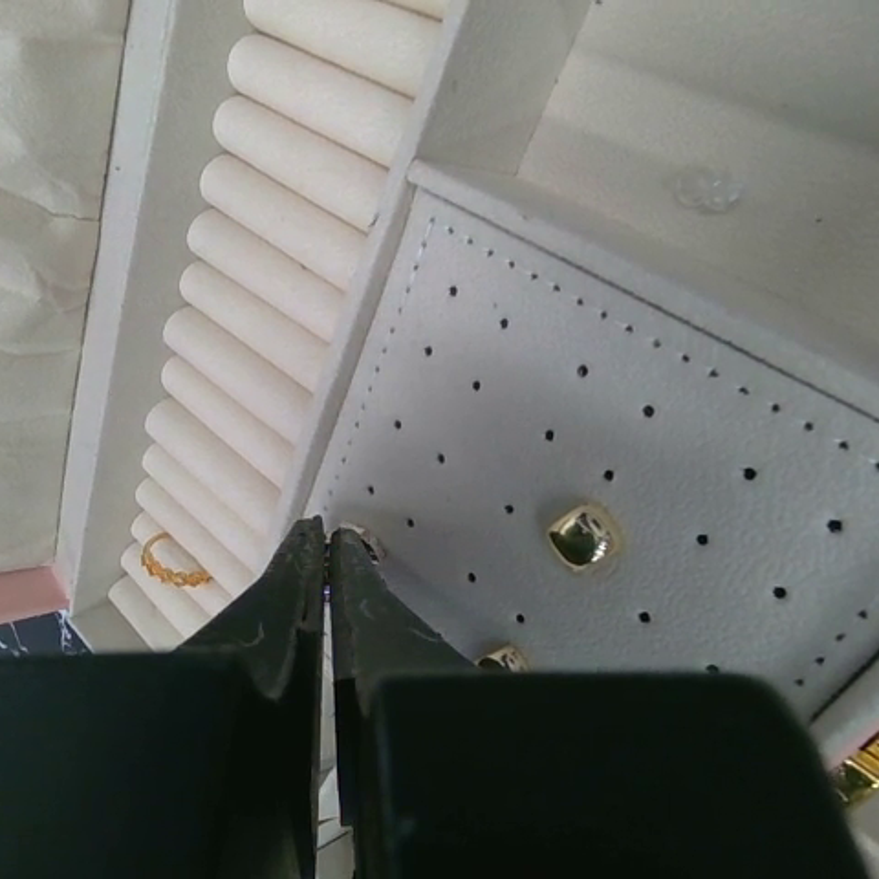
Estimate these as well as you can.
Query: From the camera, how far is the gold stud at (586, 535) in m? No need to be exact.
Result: approximately 0.12 m
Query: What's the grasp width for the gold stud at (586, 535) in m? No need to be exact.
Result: approximately 0.01 m
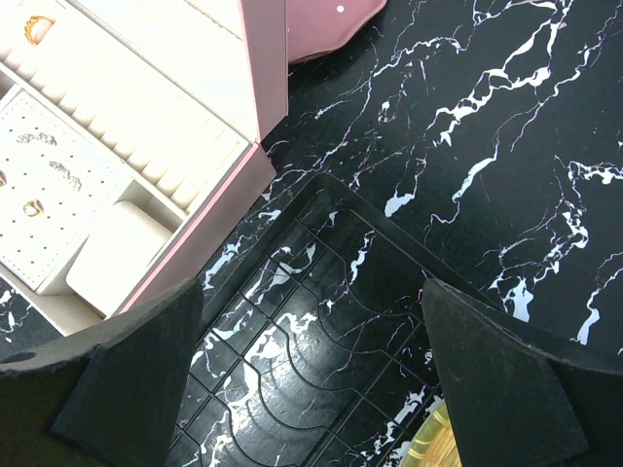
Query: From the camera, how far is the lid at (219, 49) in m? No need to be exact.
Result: approximately 0.21 m
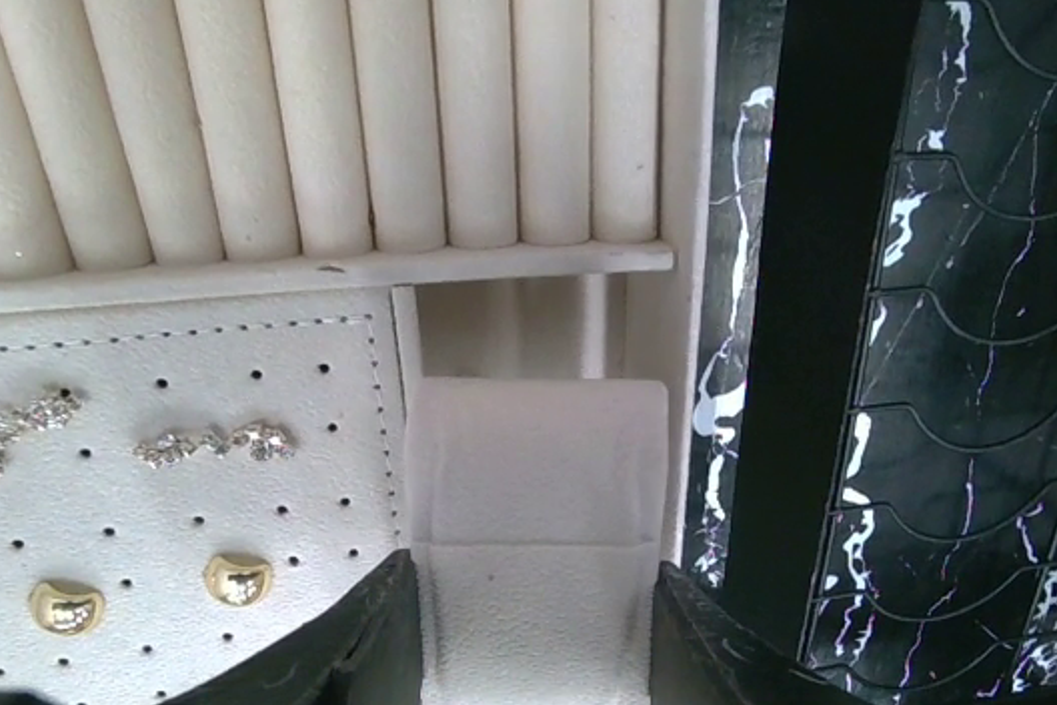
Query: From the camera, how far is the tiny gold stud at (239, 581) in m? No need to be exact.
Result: approximately 0.16 m
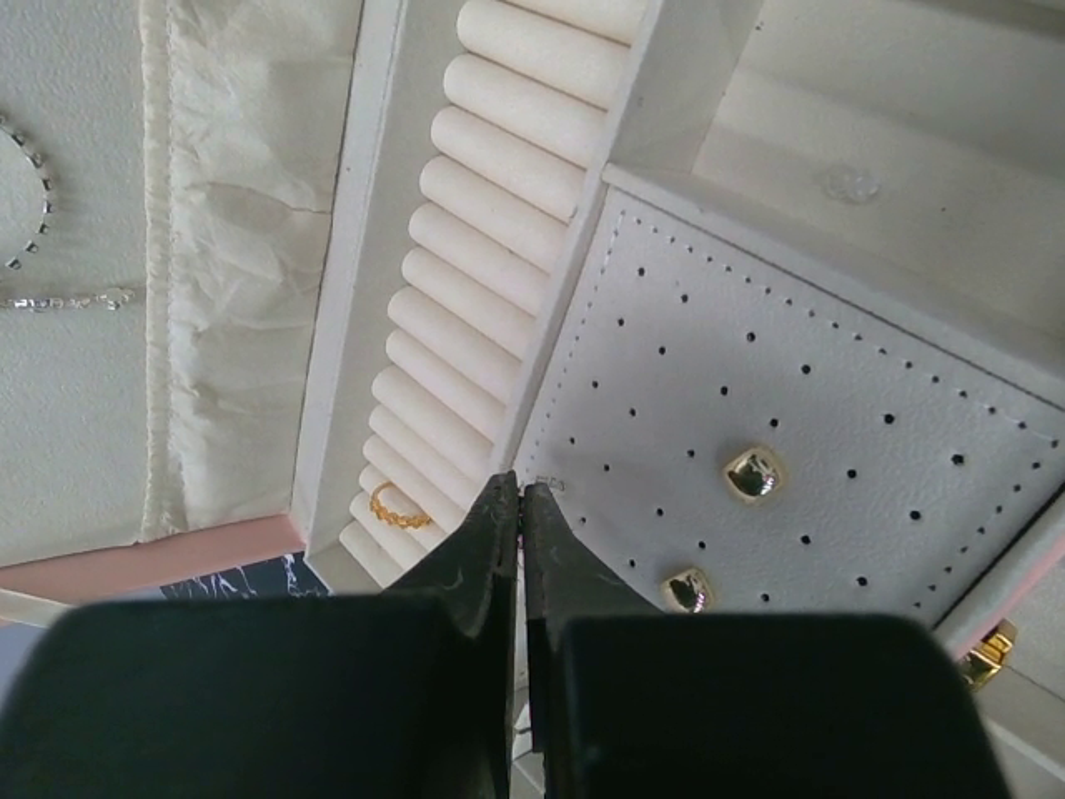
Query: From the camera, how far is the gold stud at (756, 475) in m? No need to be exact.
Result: approximately 0.13 m
